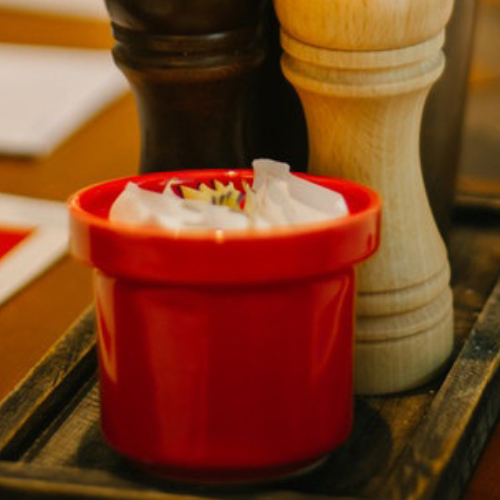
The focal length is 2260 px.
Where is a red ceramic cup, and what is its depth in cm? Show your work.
Position in the image: (225, 333)
Opposite edges: (123, 181), (312, 462)
Apparent size = √((312 - 123)² + (462 - 181)²) = 339 px
Physical size ≈ 10.3 cm
Depth = focal length · physical size / apparent size = 2260 · 10.3 / 339 = 68.7 cm
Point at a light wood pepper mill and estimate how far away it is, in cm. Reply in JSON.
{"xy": [373, 118], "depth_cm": 73.4}
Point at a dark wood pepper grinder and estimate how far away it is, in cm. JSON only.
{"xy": [191, 30], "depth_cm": 74.4}
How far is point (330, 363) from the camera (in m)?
0.698
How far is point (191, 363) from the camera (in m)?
0.684
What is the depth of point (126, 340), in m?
0.692
